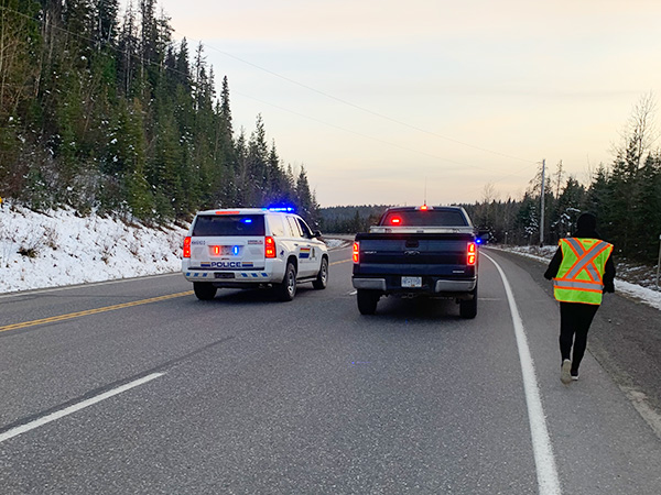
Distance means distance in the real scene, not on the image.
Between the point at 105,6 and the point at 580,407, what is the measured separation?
90.4 meters

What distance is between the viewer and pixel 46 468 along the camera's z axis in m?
3.58

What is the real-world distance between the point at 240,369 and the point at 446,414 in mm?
2505

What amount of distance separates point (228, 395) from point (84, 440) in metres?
1.45

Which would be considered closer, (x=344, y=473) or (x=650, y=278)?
(x=344, y=473)

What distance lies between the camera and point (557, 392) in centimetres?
555

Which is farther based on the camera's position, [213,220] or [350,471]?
[213,220]

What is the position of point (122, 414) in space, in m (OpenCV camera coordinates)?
(-1.78, 1.43, 4.68)

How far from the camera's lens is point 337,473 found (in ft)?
11.8

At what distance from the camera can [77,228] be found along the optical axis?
76.1 feet

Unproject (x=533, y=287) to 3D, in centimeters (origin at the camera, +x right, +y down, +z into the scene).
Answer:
(619, 122, 1667)

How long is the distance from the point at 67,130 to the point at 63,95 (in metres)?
8.37

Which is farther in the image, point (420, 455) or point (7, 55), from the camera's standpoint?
point (7, 55)

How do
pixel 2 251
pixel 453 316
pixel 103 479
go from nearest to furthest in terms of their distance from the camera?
1. pixel 103 479
2. pixel 453 316
3. pixel 2 251

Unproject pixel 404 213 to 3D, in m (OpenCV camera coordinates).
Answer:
(1.67, -0.76, 12.33)

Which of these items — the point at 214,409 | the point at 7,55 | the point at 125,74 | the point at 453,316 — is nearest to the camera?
the point at 214,409

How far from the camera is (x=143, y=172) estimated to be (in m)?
41.5

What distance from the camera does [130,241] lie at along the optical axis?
85.3 ft

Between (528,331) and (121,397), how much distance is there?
644 centimetres

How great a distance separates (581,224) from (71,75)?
44610 millimetres

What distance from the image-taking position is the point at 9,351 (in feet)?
22.7

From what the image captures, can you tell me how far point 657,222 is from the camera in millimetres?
34719

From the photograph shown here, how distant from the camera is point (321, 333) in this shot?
27.8 ft
